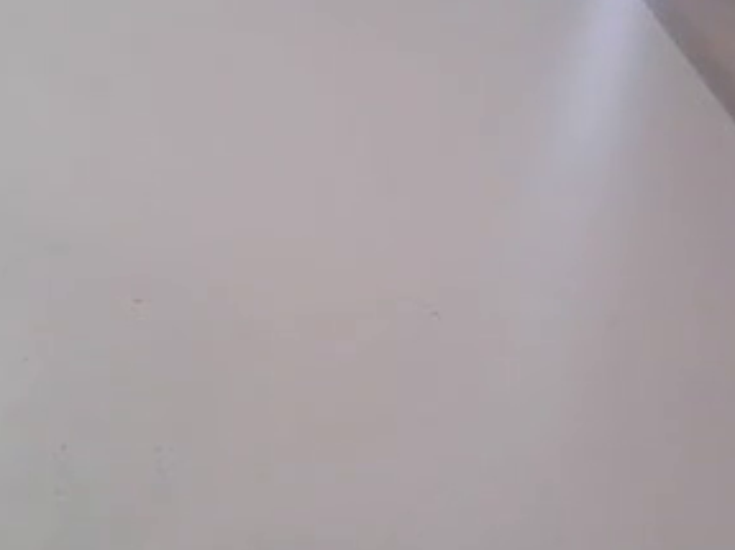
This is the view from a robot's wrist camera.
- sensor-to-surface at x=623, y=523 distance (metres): 0.354
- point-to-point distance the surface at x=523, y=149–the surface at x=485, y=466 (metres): 0.200
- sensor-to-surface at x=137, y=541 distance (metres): 0.331
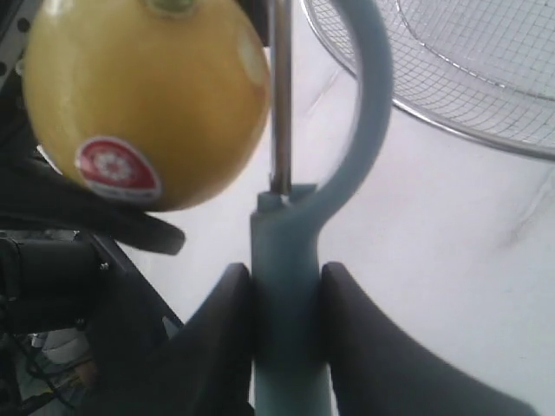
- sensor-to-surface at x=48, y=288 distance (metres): 0.430
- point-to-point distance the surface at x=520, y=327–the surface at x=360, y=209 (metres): 0.123
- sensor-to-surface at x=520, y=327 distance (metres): 0.250
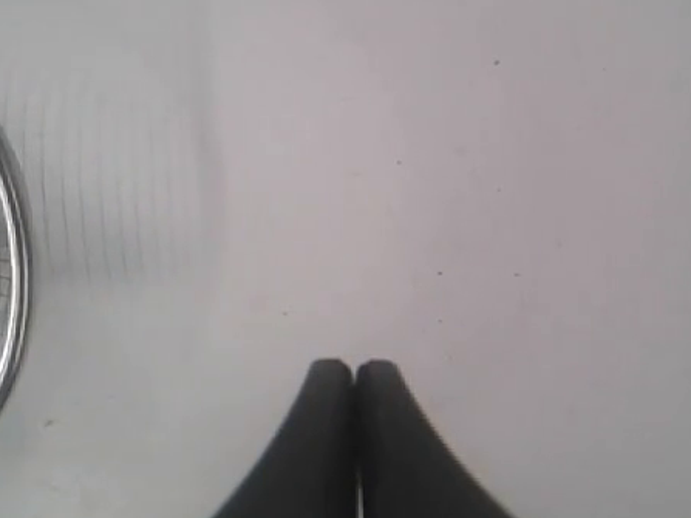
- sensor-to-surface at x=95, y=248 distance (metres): 0.288
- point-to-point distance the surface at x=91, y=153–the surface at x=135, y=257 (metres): 0.041
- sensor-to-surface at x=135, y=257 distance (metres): 0.287
